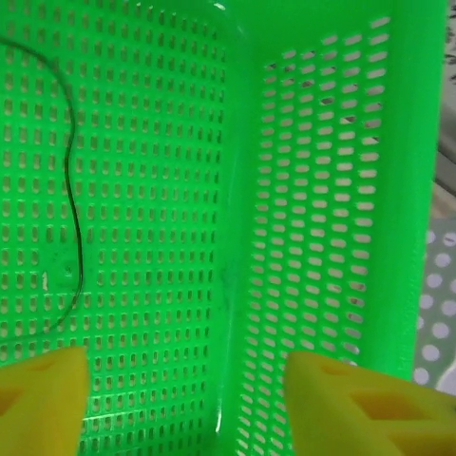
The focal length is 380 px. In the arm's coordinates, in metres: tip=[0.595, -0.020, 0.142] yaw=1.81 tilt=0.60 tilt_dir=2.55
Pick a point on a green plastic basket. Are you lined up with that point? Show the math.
Green plastic basket: at (254, 151)
Going straight down, the gripper lands at: (89, 283)
Offset right in the picture ≈ 0.086 m
Offset up in the picture ≈ 0.072 m
Picture right, in the arm's axes = (cos(yaw), sin(yaw)) = (cos(1.81), sin(1.81)) = (-0.237, 0.972)
Picture up, in the arm's axes = (-sin(yaw), cos(yaw)) = (-0.972, -0.237)
Move = offset right · picture right + offset up · picture up = 0.086 · (-0.237, 0.972) + 0.072 · (-0.972, -0.237) = (-0.090, 0.067) m
Target = tip + move = (0.595, -0.020) + (-0.090, 0.067) = (0.505, 0.047) m
Length of the move = √((-0.090)² + 0.067²) = 0.112 m
Lined up (within 0.02 m)? 0.112 ≥ 0.02, so no
